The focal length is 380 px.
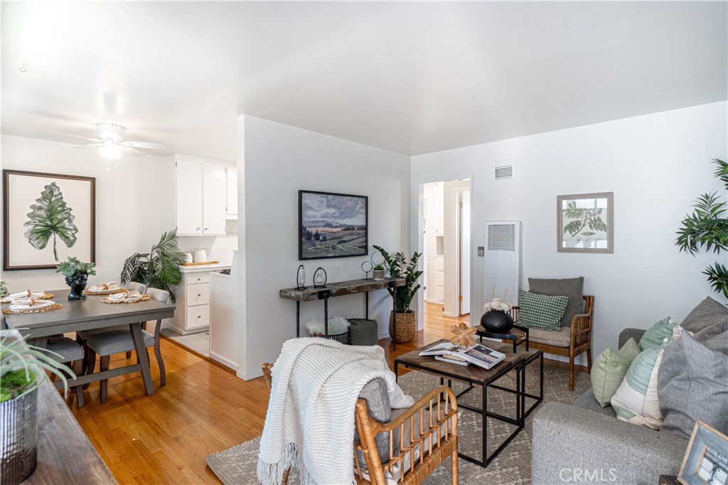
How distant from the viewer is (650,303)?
362 cm

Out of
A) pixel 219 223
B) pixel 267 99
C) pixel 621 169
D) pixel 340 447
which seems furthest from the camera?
pixel 219 223

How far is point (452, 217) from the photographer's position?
6398mm

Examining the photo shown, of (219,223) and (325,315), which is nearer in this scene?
(325,315)

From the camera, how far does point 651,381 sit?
1705 millimetres

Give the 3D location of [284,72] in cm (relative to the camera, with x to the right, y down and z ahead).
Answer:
(-55, -118, 265)

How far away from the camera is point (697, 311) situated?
97.9 inches

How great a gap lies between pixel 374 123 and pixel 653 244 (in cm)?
291

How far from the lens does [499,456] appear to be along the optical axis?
235cm

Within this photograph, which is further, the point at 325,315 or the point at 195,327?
the point at 195,327

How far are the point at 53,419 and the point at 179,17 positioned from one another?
1.89 meters

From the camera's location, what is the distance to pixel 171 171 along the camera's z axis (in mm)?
5453

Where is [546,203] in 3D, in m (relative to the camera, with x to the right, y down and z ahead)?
(2.03, -0.44, 4.25)

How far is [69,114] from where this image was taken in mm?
3562

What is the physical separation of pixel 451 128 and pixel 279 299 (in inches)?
100

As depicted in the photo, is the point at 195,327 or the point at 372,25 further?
the point at 195,327

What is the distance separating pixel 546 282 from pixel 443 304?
312 cm

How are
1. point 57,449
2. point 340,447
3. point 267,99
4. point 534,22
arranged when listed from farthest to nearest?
1. point 267,99
2. point 534,22
3. point 340,447
4. point 57,449

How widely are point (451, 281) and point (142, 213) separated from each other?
480cm

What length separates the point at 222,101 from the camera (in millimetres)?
3230

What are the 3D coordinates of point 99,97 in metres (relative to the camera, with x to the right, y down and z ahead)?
(-2.17, -1.19, 3.12)

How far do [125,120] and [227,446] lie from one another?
321 cm

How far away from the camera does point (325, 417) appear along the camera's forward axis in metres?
1.49
